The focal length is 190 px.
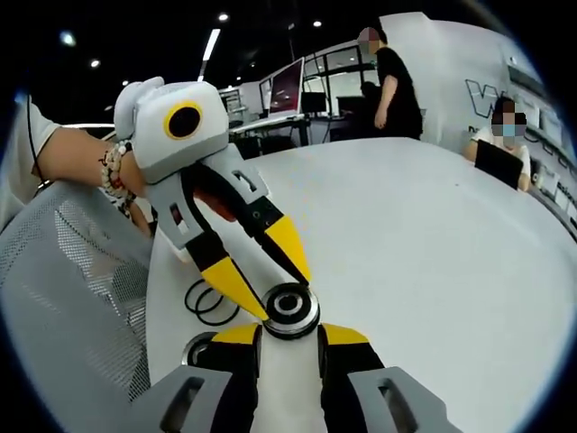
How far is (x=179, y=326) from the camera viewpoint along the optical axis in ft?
0.43

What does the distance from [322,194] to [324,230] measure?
0.321ft

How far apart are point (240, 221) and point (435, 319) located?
18.0 cm

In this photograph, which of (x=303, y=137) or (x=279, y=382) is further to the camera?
(x=303, y=137)

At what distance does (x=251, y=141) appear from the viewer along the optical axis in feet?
10.69

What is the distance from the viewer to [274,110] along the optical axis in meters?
0.76

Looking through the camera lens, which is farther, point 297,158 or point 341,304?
point 297,158

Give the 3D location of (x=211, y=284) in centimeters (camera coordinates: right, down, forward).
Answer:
(-4.9, 3.4, 10.9)

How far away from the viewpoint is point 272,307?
0.411 feet

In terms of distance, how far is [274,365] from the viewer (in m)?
0.10

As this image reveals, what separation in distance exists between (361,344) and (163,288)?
19.6 cm

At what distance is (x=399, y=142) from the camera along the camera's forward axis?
2.261ft

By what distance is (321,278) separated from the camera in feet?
0.54

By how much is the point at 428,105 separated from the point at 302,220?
241.7 cm

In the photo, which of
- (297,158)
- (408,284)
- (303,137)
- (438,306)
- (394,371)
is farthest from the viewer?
(303,137)

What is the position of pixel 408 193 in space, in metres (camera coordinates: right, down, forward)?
(0.208, -0.065, 0.284)

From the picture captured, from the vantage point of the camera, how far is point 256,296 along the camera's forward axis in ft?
0.39
